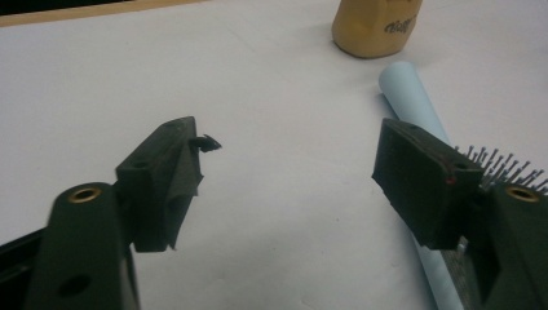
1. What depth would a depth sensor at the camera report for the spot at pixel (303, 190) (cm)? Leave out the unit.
17.1
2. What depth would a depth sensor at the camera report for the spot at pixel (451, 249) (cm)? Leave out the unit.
8.0
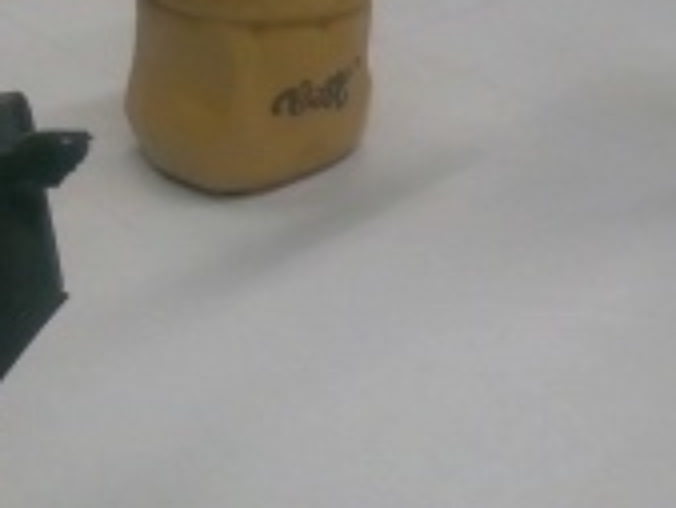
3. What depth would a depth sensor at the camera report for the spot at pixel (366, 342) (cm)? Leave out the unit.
23.6
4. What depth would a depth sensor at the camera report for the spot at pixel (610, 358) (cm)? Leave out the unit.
23.4
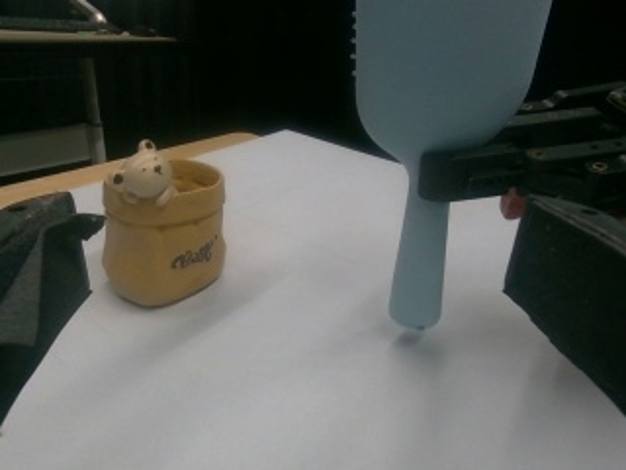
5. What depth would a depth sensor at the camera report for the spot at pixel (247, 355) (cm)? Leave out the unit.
24.5
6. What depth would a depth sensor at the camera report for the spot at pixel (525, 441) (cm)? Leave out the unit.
22.0
